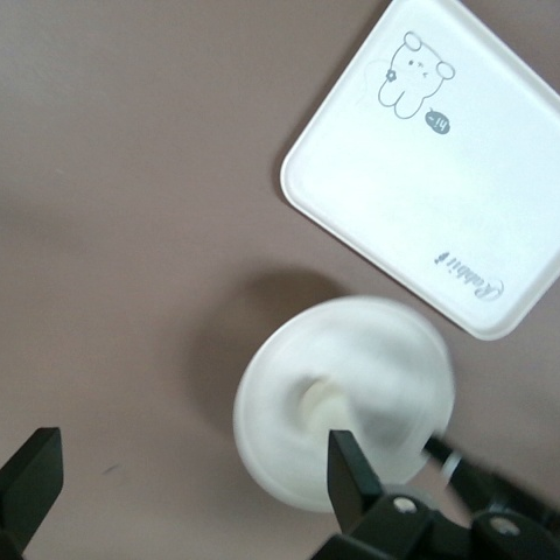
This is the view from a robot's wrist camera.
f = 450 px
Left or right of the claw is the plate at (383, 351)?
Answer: Right.
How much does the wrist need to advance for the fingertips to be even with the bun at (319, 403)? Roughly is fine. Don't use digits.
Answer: Thirty-one centimetres.
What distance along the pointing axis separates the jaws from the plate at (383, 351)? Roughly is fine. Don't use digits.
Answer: Thirty-one centimetres.
